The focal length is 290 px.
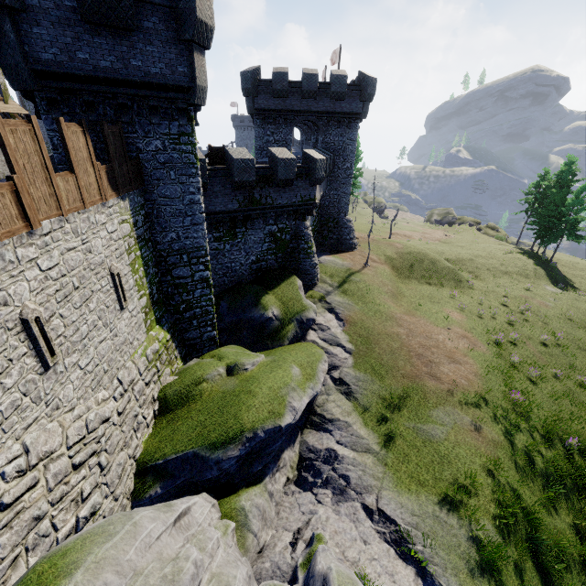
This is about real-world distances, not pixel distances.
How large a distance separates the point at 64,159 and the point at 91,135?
1.25 m

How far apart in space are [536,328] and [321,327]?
18.3 meters

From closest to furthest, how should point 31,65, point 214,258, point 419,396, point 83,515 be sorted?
point 83,515 < point 31,65 < point 419,396 < point 214,258

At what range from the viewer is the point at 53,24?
27.9ft

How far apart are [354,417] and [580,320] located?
24.7m

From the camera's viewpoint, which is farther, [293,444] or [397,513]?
[293,444]

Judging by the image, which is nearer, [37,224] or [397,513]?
[37,224]

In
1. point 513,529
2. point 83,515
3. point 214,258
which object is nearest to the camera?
point 83,515

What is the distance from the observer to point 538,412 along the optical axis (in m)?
16.0

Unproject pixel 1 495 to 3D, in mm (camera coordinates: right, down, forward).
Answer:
(-5498, 3823, 5523)

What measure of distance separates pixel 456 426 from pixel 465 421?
61cm

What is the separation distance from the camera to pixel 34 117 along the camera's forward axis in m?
6.46

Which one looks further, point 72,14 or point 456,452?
point 456,452

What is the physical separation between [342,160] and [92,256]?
85.8 feet

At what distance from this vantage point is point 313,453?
1375 centimetres

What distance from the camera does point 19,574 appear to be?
5637mm

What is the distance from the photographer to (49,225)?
7004mm

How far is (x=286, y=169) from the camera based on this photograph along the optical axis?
19.1 metres

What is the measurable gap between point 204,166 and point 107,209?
8.34 meters

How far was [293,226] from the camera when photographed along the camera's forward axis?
74.7 ft

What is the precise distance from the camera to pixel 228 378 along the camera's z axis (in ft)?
45.2

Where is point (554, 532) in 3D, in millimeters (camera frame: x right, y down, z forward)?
(9689, 8874, 10859)

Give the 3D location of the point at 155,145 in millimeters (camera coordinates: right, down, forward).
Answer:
(-5372, -5764, 11422)
